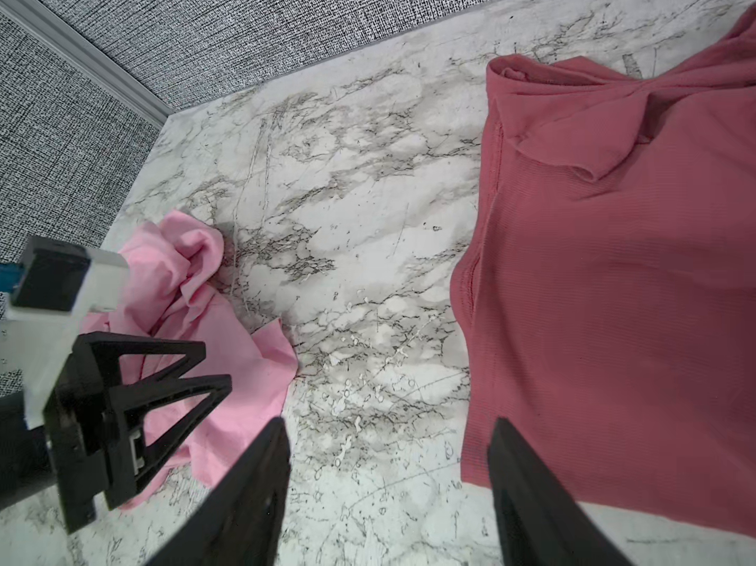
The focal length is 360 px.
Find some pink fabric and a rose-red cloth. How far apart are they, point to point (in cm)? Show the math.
Pink fabric: pixel (174, 307), depth ≈ 43.3 cm
Rose-red cloth: pixel (685, 263), depth ≈ 16.4 cm
Offset across the image ≈ 40.6 cm
Depth offset = 43.3 − 16.4 = 26.9 cm
Straight-line distance = √(offset across the image² + depth offset²) = √(40.6² + 26.9²) = 48.7 cm
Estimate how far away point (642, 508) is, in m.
0.187
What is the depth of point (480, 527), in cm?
22.0
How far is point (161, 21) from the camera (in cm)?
60.1
